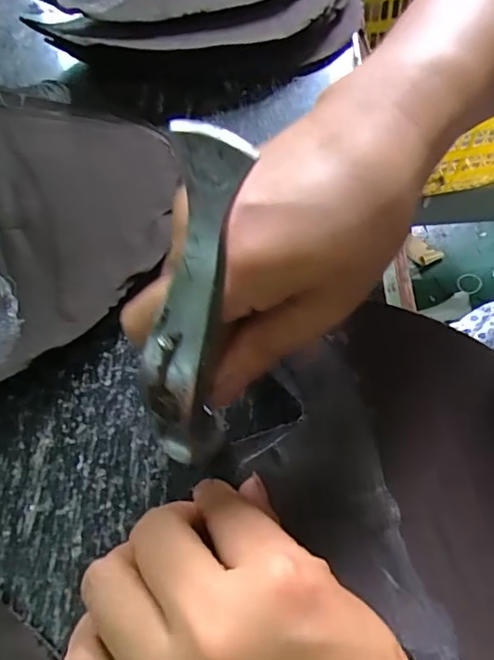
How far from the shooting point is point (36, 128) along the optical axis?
1.050ft

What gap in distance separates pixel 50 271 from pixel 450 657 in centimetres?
24.3

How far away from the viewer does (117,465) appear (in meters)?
0.23

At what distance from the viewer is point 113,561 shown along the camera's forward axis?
0.16 metres

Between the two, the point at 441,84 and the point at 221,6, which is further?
the point at 221,6

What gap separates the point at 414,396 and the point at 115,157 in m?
0.21

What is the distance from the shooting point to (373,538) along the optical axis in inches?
8.26

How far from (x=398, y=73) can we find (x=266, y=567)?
17.4cm

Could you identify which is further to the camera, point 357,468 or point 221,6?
point 221,6

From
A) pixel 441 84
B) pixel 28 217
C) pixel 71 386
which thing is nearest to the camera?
pixel 441 84

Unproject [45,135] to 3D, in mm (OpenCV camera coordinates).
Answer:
(-122, -117, 317)

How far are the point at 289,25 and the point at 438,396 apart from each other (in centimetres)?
25.6

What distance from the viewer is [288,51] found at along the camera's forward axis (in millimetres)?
344

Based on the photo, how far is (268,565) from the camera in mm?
142

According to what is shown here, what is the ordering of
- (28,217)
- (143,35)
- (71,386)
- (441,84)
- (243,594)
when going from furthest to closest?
(143,35), (28,217), (71,386), (441,84), (243,594)

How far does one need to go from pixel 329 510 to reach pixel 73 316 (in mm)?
148

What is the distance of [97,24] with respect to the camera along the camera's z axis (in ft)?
1.10

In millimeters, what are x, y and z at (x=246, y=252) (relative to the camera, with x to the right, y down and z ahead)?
(0, -24, 160)

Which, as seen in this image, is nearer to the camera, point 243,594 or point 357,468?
point 243,594

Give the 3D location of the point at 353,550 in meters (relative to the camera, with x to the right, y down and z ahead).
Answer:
(0.042, 0.087, 0.209)

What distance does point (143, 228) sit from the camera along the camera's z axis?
282 millimetres

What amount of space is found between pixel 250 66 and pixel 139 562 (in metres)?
0.31

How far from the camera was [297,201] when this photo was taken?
167 mm
